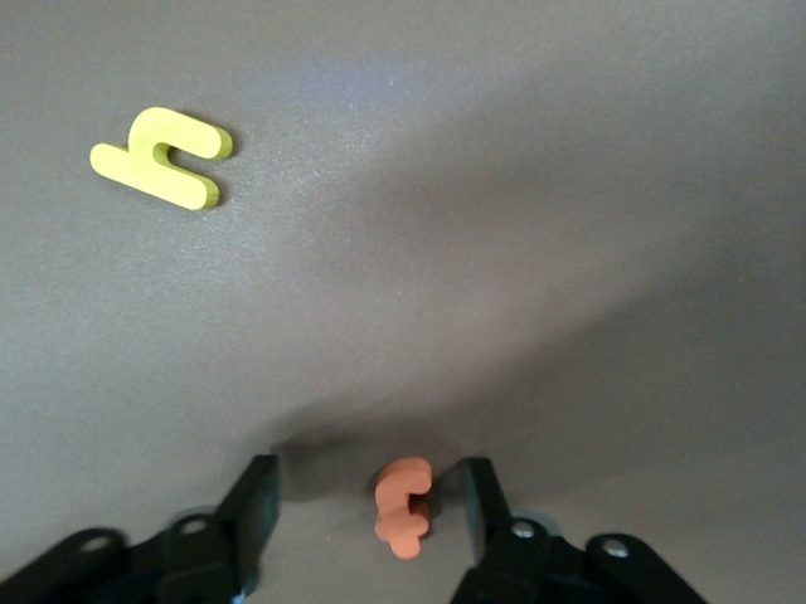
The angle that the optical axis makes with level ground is 76 degrees.
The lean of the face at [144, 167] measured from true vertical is 90 degrees.
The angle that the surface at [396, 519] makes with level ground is 1 degree.
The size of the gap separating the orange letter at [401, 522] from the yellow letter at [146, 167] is 9.2cm.
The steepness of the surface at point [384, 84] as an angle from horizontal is 0 degrees.
